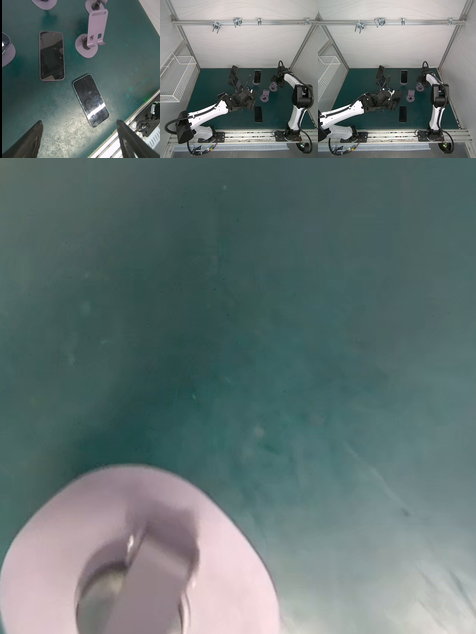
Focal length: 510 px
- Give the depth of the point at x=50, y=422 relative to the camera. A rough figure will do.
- 15 cm
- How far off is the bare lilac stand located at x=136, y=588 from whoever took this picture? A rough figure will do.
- 14 cm
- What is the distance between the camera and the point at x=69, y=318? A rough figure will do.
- 14 cm
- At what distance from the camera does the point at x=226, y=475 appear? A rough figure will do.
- 15 cm
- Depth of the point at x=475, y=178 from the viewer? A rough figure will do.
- 15 cm
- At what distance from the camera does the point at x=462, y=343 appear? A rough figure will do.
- 15 cm
